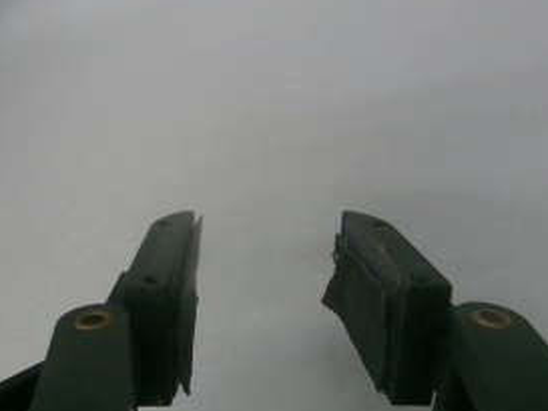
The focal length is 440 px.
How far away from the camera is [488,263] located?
0.130 m

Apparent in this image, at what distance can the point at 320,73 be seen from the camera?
0.181 meters

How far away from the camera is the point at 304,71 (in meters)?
0.184

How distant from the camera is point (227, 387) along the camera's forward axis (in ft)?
0.450

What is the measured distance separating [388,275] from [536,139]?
9.3 centimetres

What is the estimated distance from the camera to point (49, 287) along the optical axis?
179 millimetres

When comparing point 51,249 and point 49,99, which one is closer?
point 51,249

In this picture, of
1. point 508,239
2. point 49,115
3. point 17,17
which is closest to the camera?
point 508,239

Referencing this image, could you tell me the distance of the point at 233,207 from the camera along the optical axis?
6.55 inches

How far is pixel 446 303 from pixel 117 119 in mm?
183

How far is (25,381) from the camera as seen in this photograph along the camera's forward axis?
2.38 inches

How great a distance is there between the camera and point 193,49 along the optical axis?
21.4 centimetres

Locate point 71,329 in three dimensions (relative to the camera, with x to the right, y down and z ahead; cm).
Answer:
(-3.1, 1.9, 6.4)

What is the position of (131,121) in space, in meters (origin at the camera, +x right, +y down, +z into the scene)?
(-0.069, -0.041, 0.206)

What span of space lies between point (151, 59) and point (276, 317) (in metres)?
0.152

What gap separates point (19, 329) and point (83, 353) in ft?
0.476

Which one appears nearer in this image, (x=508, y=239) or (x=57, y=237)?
(x=508, y=239)

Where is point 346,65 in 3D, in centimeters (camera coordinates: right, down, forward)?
(2.8, -5.6, 17.8)

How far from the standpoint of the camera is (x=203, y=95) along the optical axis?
19.7 cm

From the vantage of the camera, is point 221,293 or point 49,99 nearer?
point 221,293

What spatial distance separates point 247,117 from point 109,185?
7.0 cm

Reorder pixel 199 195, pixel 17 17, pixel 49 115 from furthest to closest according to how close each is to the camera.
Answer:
1. pixel 17 17
2. pixel 49 115
3. pixel 199 195
